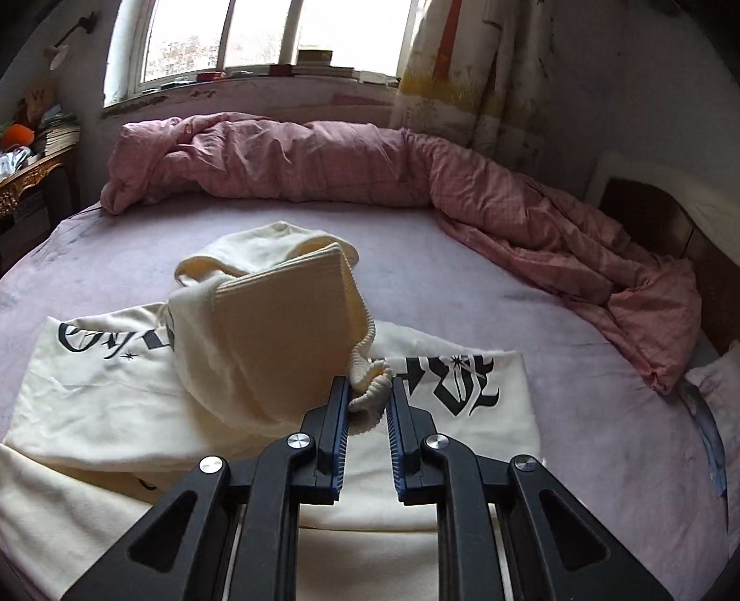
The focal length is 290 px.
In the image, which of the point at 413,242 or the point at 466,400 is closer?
the point at 466,400

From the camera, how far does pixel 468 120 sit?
29.56 inches

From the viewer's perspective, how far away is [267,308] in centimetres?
12.4

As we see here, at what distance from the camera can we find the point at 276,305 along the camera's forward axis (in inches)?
4.88

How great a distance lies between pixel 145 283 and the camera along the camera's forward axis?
0.35 metres

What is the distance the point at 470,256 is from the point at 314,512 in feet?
1.82

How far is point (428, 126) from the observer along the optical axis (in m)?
0.79

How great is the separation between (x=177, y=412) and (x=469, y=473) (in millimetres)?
254

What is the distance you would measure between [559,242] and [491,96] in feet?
1.75

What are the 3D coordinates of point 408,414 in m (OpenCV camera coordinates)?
(0.012, 0.037, 0.088)

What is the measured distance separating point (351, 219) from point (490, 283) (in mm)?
332

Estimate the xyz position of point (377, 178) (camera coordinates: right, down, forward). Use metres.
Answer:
(0.019, -0.308, 0.689)

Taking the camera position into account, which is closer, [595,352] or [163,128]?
[595,352]

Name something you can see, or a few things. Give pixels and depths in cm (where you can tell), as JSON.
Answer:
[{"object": "curtain", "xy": [467, 63]}, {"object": "rumpled pink duvet", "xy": [320, 157], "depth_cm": 63.2}, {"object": "window", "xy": [225, 34]}, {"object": "dark headboard", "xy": [651, 218]}]

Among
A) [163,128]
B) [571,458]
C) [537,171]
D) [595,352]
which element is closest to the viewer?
[571,458]

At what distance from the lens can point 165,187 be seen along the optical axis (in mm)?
568

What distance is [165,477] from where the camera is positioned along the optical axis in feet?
0.52

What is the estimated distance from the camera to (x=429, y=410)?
272 mm
